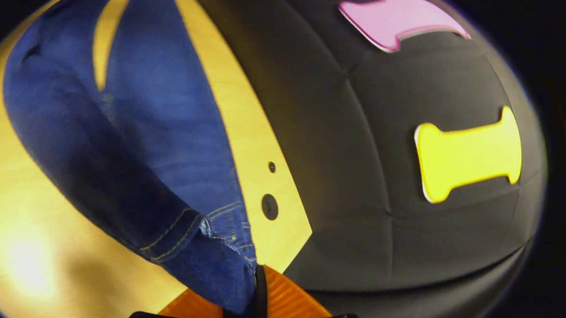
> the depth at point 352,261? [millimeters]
About 464 mm.
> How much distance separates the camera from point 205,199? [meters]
That's 0.248 m.
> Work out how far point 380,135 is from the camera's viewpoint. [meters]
Estimated at 0.352 m.
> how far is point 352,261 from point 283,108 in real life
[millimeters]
Approximately 473 mm.
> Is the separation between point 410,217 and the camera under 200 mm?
no
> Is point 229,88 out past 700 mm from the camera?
no
